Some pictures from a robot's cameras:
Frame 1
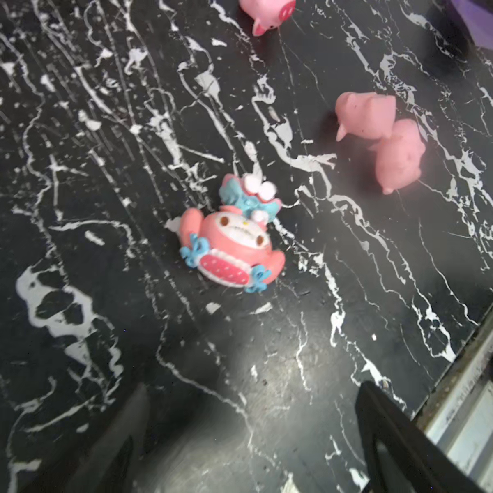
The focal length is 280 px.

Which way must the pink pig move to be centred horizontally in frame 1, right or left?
left
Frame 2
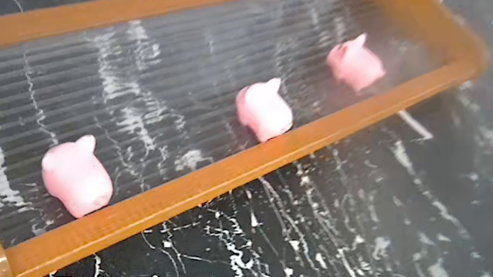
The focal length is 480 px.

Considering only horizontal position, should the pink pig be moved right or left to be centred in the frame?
right
